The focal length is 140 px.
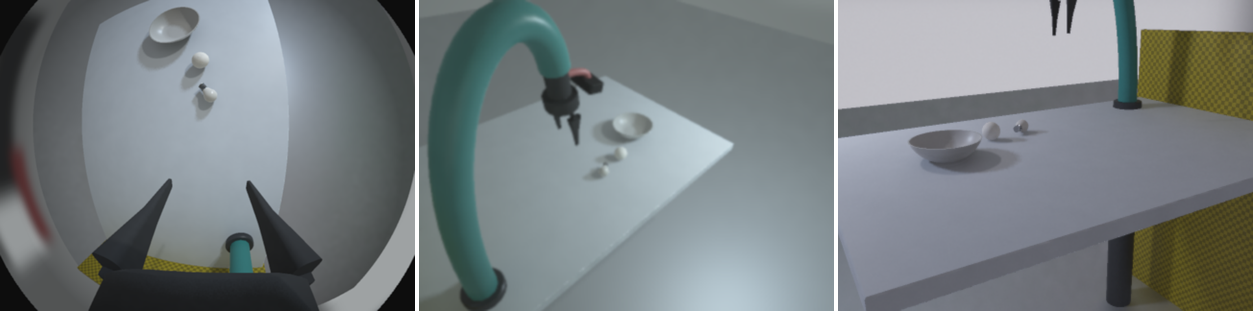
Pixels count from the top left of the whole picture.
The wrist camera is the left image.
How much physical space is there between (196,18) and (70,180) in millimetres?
2467

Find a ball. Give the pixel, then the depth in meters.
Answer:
(199, 59), 0.279 meters

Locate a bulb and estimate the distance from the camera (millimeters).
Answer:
(208,92), 300 millimeters

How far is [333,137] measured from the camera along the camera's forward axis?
0.912m

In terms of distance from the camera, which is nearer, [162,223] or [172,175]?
[172,175]

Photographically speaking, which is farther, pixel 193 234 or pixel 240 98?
pixel 193 234

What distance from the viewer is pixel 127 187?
0.408 m

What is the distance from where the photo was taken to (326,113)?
89.0 centimetres

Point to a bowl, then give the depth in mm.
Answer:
[174,24], 297 mm

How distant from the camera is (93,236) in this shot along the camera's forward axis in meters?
1.578

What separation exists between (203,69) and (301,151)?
1.032 m

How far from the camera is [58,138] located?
1350 millimetres

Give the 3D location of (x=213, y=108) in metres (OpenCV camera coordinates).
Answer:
(0.015, -0.114, 0.334)

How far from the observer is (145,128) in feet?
1.202

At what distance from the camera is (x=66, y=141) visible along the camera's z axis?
4.332ft

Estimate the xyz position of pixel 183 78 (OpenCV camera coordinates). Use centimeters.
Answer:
(-6.3, -20.1, 33.0)

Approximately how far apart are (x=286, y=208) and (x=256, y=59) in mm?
1210

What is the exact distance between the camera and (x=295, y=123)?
0.954 m

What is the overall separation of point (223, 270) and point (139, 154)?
50.1 centimetres
